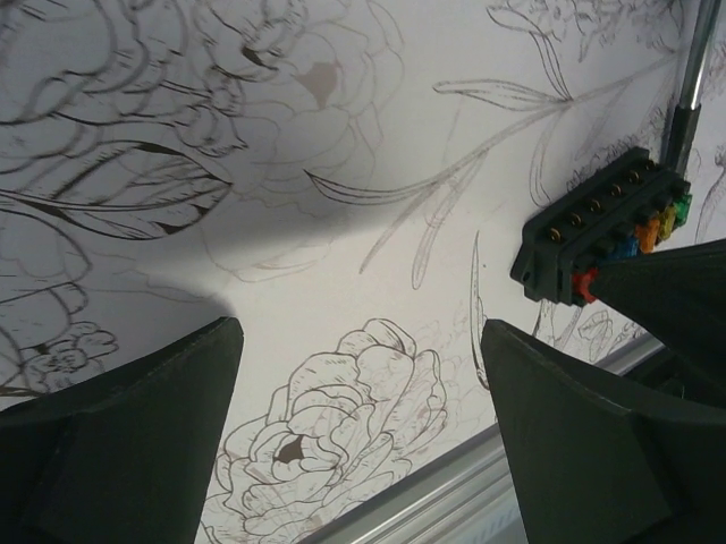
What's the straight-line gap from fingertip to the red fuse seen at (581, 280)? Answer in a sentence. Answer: It's 5.0 inches.
